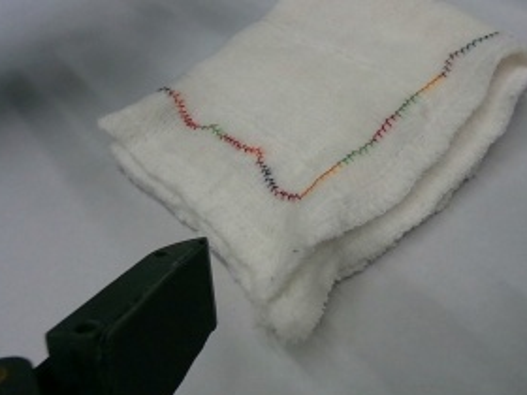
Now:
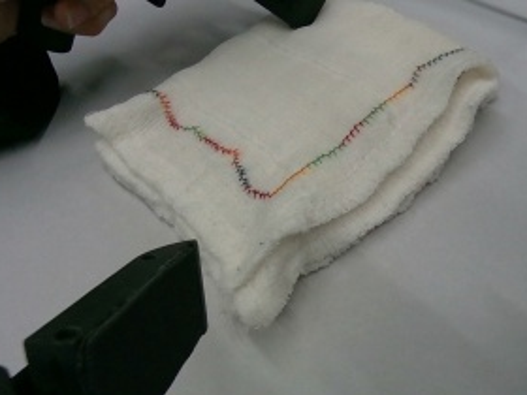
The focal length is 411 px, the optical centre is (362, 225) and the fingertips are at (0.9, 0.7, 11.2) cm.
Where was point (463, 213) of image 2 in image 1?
[505, 211]
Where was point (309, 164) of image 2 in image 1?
[340, 162]
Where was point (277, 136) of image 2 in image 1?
[303, 132]
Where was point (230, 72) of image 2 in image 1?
[247, 65]
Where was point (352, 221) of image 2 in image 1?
[388, 222]
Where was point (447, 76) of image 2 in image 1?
[484, 64]
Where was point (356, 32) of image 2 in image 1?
[381, 18]
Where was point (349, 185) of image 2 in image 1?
[383, 184]
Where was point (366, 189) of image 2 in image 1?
[401, 188]
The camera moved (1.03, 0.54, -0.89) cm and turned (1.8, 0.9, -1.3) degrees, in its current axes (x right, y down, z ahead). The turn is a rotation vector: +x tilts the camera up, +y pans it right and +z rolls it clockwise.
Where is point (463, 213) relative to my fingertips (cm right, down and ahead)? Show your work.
Match in image 1: (505, 211)
Lens distortion: small
Without the rotation = (505, 211) rotated by (-1.8, -0.9, 1.3) degrees = (498, 227)
Parallax in x = 498 - 463 = 35 px
Pixels from centre = 498 - 362 = 136 px
Depth = (focal length * move right - pixels from centre * move ahead) / parallax = (411 * 1.03 - 136 * (-0.89)) / 35 = (423.33 - (-121.04)) / 35 = 544.37 / 35 = 15.6 cm
Right of the camera = (x - centre x) * depth / focal length = (463 - 362) * 15.6 / 411 = 3.8 cm
Down from the camera = (y - centre y) * depth / focal length = (213 - 225) * 15.6 / 411 = -0.5 cm
Offset = (right, down, depth) - fingertips = (3.8, -0.5, 15.6) - (0.9, 0.7, 11.2) = (2.9, -1.2, 4.4) cm
Would the fingertips close on that exact spot? no
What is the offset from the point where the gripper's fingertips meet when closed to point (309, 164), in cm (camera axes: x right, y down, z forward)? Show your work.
Match in image 1: (340, 162)
Lens distortion: small
Without the rotation = (340, 162) rotated by (-1.8, -0.9, 1.3) degrees = (335, 175)
Parallax in x = 335 - 309 = 26 px
Pixels from centre = 335 - 362 = -27 px
Depth = (focal length * move right - pixels from centre * move ahead) / parallax = (411 * 1.03 - (-27) * (-0.89)) / 26 = (423.33 - 24.03) / 26 = 399.3 / 26 = 15.4 cm
Right of the camera = (x - centre x) * depth / focal length = (309 - 362) * 15.4 / 411 = -2.0 cm
Down from the camera = (y - centre y) * depth / focal length = (164 - 225) * 15.4 / 411 = -2.3 cm
Offset = (right, down, depth) - fingertips = (-2.0, -2.3, 15.4) - (0.9, 0.7, 11.2) = (-2.9, -3.0, 4.2) cm
Would the fingertips close on that exact spot? no
